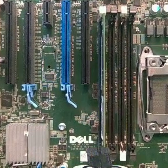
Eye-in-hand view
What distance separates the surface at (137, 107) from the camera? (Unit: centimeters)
21.2 cm.
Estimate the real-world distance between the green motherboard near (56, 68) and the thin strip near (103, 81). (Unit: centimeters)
5.8 cm.
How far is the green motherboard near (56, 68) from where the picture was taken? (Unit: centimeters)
21.6 cm.
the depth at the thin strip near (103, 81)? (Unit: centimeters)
19.0 cm.
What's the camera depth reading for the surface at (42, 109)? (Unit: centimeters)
21.7 cm.
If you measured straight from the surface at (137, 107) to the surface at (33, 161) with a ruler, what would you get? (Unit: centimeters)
12.6 cm.
